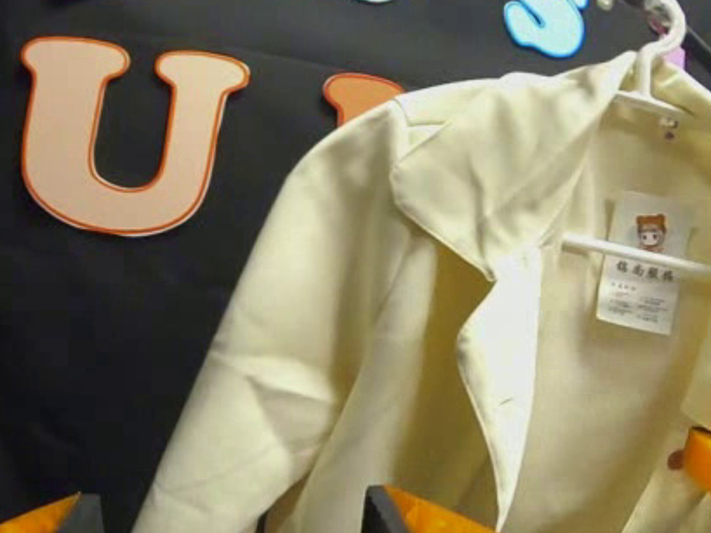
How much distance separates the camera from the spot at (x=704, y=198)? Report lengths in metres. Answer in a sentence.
The estimated depth of the spot at (x=704, y=198) from the camera is 0.30 m.
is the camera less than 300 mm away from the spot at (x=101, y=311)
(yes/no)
No.
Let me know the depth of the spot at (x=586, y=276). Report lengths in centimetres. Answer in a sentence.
In camera coordinates, the spot at (x=586, y=276) has a depth of 32 cm.
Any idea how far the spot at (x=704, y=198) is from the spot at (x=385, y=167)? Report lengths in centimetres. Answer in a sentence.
The spot at (x=385, y=167) lies at a distance from the spot at (x=704, y=198) of about 21 cm.
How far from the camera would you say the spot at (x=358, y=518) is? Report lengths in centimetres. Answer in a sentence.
The spot at (x=358, y=518) is at a depth of 31 cm.
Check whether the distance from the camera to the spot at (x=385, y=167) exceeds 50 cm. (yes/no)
No.
